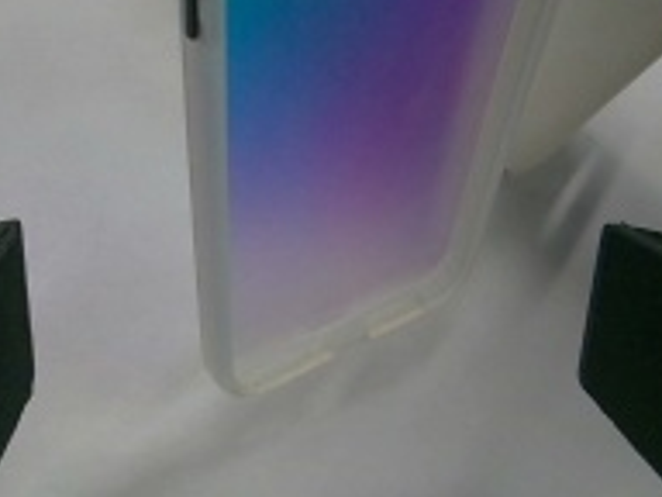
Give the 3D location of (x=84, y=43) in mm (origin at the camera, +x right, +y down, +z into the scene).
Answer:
(-85, -71, 249)

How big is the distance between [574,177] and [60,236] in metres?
0.224

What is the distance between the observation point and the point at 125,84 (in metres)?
0.246

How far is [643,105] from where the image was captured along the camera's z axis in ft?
1.313

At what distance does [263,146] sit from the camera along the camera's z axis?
12.1 cm

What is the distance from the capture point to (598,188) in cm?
33.8

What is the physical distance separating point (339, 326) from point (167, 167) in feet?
0.294

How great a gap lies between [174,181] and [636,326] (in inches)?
6.30

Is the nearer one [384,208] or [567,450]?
[384,208]

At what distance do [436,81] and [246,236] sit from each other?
45mm

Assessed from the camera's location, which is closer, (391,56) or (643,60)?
(391,56)

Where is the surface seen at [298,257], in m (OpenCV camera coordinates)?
(-0.007, 0.002, 0.146)

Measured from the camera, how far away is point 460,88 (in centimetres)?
14.5

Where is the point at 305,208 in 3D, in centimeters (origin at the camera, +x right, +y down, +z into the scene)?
(-0.5, -0.7, 13.7)

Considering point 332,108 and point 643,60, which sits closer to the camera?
point 332,108

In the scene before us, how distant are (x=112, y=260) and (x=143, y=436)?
52 mm

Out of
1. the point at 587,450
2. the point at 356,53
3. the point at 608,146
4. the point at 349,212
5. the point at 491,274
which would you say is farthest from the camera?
the point at 608,146

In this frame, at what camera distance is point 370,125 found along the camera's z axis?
136mm

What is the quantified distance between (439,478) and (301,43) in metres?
0.141

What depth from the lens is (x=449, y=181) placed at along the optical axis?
0.163 metres

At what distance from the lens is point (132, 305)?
19.9cm

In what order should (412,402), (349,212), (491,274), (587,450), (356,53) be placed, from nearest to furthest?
1. (356,53)
2. (349,212)
3. (412,402)
4. (587,450)
5. (491,274)

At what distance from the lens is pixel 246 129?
0.116 metres
